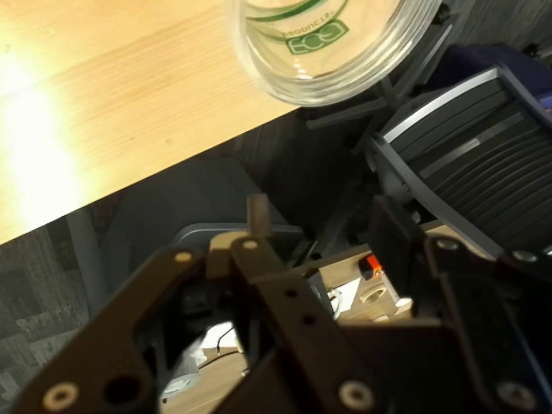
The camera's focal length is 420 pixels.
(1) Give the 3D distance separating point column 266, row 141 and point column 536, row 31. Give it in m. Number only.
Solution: 1.09
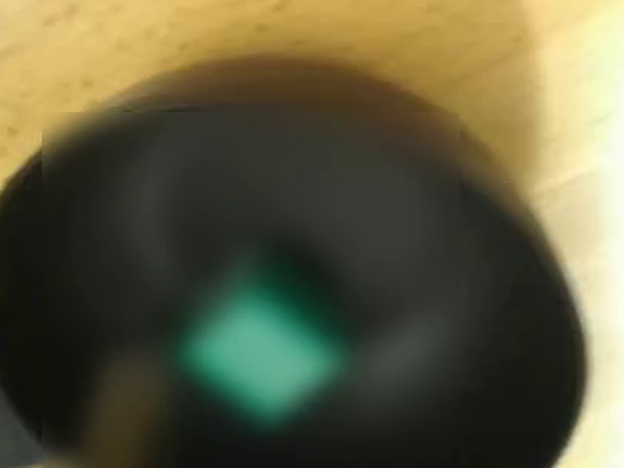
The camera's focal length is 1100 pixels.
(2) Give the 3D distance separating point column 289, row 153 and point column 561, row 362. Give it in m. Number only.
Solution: 0.10
